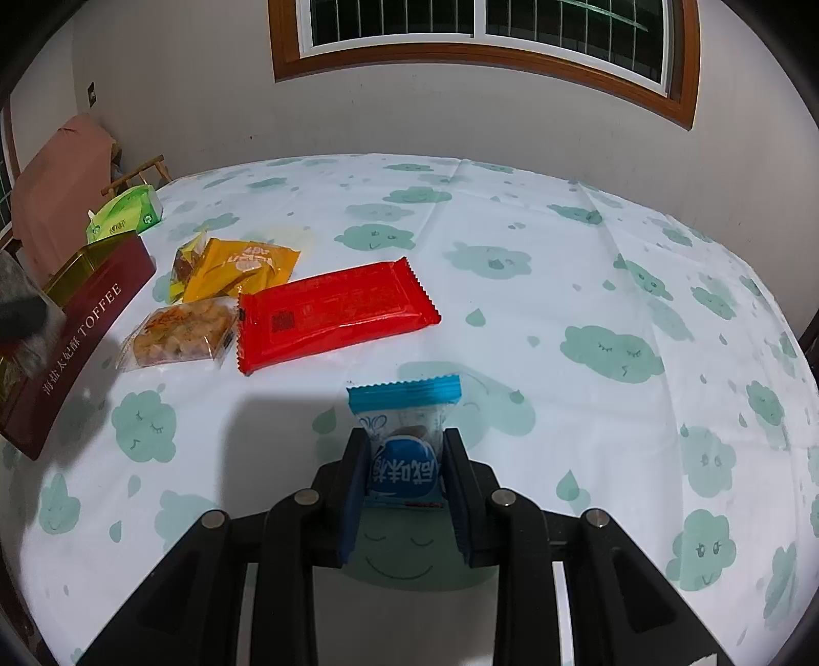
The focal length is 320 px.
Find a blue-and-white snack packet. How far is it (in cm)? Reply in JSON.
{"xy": [402, 417], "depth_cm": 11.2}
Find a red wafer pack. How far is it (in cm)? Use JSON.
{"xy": [342, 308], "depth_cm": 16.6}
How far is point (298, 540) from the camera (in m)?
0.060
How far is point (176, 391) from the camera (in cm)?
14.9
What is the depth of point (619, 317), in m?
0.178
